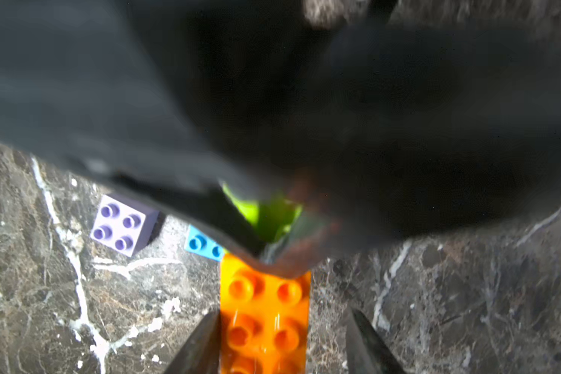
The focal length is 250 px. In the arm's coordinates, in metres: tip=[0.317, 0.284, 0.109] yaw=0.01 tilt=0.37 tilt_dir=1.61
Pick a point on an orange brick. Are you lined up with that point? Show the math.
Orange brick: pixel (264, 302)
Where the gripper would land: (280, 323)
Offset right in the image ≈ -0.006 m
Offset up in the image ≈ 0.010 m
Image right, in the arm's axes = (cos(yaw), sin(yaw)) = (cos(0.01), sin(0.01)) = (1.000, 0.010)
Image up, in the arm's axes = (-sin(yaw), cos(yaw)) = (-0.010, 1.000)
Move = offset right × image right + offset up × image up = -0.006 × (1.000, 0.010) + 0.010 × (-0.010, 1.000) = (-0.006, 0.010) m
New position = tip + move = (0.317, 0.284) + (-0.006, 0.010) = (0.311, 0.294) m
Distance to move = √((-0.006)² + 0.010²) = 0.012 m
Lined up (within 0.02 m)? 0.012 < 0.02, so yes
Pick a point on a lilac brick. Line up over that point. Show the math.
Lilac brick: pixel (125, 219)
Where the gripper would land: (280, 323)
Offset right in the image ≈ -0.106 m
Offset up in the image ≈ 0.016 m
Image right, in the arm's axes = (cos(yaw), sin(yaw)) = (cos(0.01), sin(0.01)) = (1.000, 0.010)
Image up, in the arm's axes = (-sin(yaw), cos(yaw)) = (-0.010, 1.000)
Move = offset right × image right + offset up × image up = -0.106 × (1.000, 0.010) + 0.016 × (-0.010, 1.000) = (-0.106, 0.015) m
New position = tip + move = (0.317, 0.284) + (-0.106, 0.015) = (0.211, 0.299) m
Distance to move = √((-0.106)² + 0.015²) = 0.107 m
Lined up before the move (within 0.02 m)? 0.107 ≥ 0.02, so no
